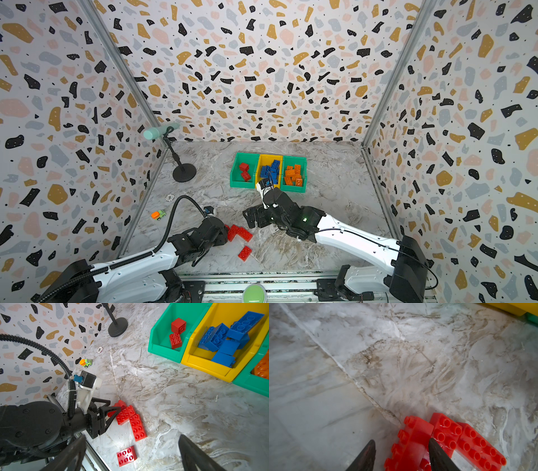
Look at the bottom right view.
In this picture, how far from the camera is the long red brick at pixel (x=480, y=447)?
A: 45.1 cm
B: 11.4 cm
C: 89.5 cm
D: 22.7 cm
B
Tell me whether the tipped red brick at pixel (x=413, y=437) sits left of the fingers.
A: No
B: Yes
A
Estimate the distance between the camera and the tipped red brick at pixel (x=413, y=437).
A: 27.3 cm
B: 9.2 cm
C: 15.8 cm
B
